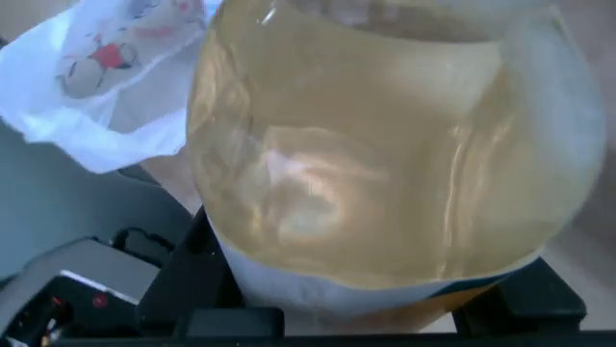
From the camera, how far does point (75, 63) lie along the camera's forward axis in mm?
362

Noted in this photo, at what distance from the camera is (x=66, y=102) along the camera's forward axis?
0.371 m

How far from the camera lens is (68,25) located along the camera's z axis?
0.342m

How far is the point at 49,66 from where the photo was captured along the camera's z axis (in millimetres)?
349

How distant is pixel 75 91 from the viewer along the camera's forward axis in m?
0.373

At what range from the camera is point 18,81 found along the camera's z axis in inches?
13.34

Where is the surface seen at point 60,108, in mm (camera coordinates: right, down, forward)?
(-292, -77, 368)

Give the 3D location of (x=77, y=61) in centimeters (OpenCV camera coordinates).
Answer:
(-26.7, -13.1, 36.2)

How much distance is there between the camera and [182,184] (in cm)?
40.4

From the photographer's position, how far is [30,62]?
33.6cm

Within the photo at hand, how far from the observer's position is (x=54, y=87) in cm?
36.0
